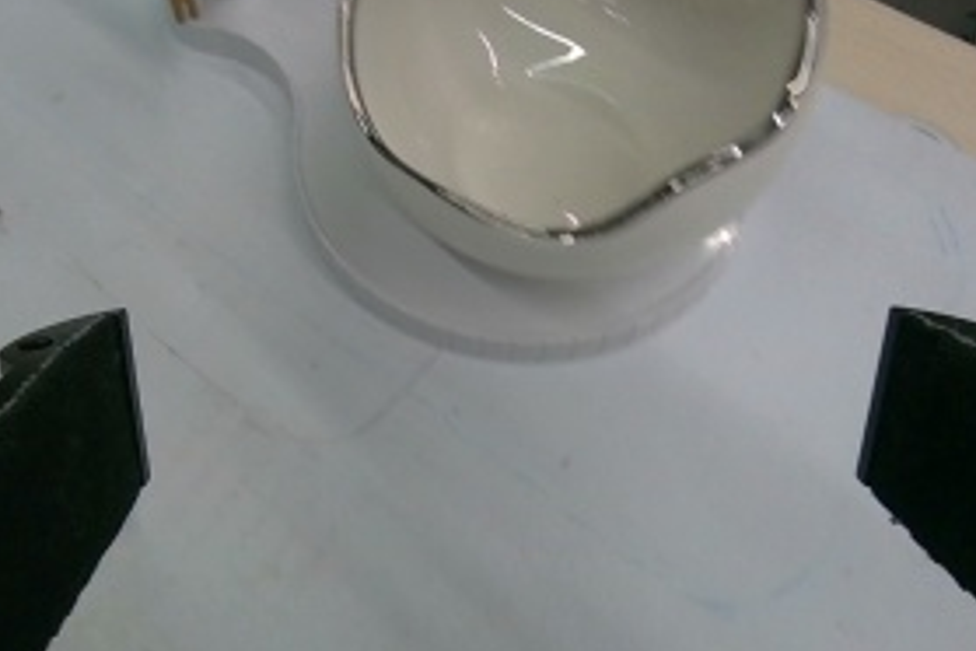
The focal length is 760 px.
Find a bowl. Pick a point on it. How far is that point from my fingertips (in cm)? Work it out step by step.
Where the fingertips would meet: pixel (479, 351), depth ~ 11.2 cm
Bowl: pixel (582, 26), depth ~ 26.4 cm
Ahead = object depth - fingertip depth = 26.4 - 11.2 = 15.2 cm
Right of the fingertips ~ 4.8 cm
Down from the fingertips ~ -10.4 cm
Total distance = sqrt(ahead**2 + right**2 + down**2) = sqrt(15.2**2 + 4.8**2 + (-10.4)**2) = 19.0 cm
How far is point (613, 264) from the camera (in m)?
0.207
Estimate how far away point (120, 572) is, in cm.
22.6
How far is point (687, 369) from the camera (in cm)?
25.1
